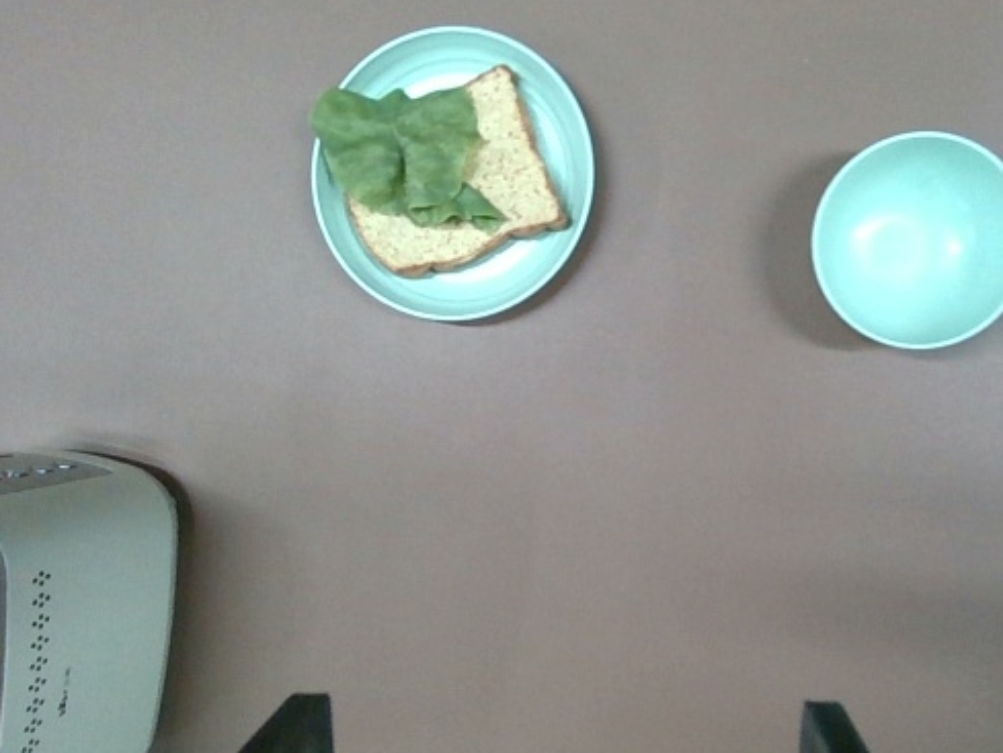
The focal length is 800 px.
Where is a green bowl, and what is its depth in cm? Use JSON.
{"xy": [924, 230], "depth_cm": 53.7}
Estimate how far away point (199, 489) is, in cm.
60.6
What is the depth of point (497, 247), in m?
0.560
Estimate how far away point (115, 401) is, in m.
0.605
